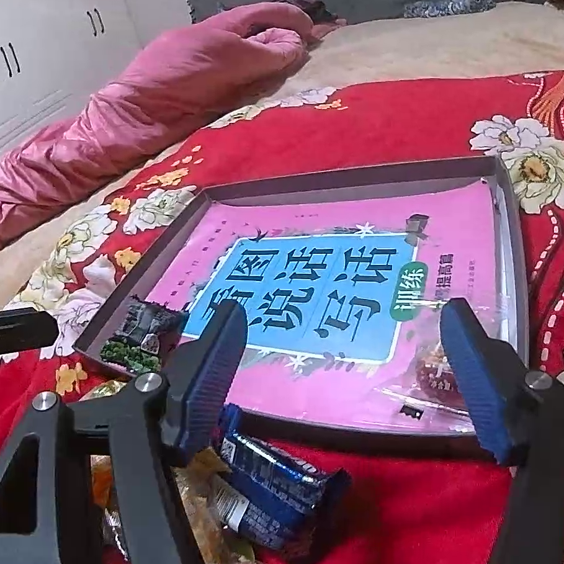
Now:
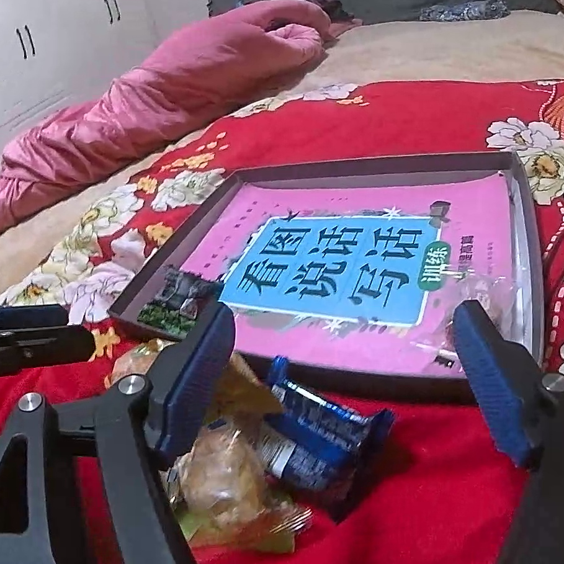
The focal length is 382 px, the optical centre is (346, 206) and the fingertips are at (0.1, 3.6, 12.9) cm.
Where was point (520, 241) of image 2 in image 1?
[506, 259]
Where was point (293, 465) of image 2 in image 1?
[248, 521]
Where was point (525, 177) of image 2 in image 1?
[510, 182]
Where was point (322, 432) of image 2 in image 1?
[274, 491]
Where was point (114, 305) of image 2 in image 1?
[79, 340]
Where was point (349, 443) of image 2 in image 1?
[302, 505]
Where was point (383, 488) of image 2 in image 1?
[346, 546]
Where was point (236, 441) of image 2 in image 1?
[186, 496]
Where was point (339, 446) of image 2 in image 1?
[292, 507]
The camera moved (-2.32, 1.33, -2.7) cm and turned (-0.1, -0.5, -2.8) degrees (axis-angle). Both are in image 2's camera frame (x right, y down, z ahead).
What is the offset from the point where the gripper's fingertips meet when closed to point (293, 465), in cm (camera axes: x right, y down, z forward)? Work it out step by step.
Same point in image 1: (248, 521)
Lens distortion: too large to triangulate
Depth ≈ 14.7 cm
Right of the camera ≈ -2.5 cm
Down from the camera ≈ 12.1 cm
From the fingertips = (right, down, depth) - fingertips = (-2.5, 12.1, 14.7) - (0.1, 3.6, 12.9) = (-2.6, 8.5, 1.8) cm
Would the fingertips close on that exact spot? no
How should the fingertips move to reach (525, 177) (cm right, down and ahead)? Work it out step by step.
Same point in image 1: (510, 182)
Lens distortion: too large to triangulate
Depth ≈ 27.8 cm
Right of the camera ≈ 14.2 cm
Down from the camera ≈ -2.3 cm
From the fingertips = (right, down, depth) - fingertips = (14.2, -2.3, 27.8) - (0.1, 3.6, 12.9) = (14.1, -5.9, 14.9) cm
Would the fingertips close on that exact spot? no
